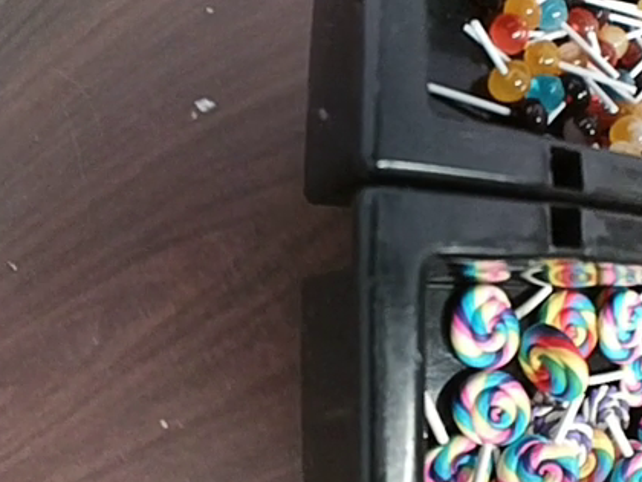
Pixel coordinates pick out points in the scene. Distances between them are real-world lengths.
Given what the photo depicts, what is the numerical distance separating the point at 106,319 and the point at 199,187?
7.5cm

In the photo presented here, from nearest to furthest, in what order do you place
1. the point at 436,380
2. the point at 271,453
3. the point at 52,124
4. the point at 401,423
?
the point at 401,423, the point at 436,380, the point at 271,453, the point at 52,124

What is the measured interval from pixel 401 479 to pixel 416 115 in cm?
5.1

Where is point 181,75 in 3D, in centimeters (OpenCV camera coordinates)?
(-6.6, -7.5, 22.5)

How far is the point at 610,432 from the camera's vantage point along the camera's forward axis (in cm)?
15.0

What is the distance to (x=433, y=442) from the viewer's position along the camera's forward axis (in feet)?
0.486

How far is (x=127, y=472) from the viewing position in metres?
0.218

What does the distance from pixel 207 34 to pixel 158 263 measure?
107mm

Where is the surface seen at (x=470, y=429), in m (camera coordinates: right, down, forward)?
(0.043, 0.056, 0.142)

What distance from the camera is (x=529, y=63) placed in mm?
162

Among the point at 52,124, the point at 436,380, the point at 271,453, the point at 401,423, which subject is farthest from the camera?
the point at 52,124

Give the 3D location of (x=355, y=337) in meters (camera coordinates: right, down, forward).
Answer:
(0.005, 0.013, 0.070)

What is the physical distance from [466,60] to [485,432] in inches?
4.76

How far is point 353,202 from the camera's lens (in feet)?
0.232

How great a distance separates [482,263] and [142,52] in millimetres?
211

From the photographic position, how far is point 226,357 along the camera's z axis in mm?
214

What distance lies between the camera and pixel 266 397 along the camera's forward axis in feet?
0.690

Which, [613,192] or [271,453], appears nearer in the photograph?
[613,192]

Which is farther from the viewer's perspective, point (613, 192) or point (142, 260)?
point (142, 260)

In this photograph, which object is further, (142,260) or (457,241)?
(142,260)

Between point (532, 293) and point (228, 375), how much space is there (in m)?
0.129

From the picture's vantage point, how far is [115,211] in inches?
8.86

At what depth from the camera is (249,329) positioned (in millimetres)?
213
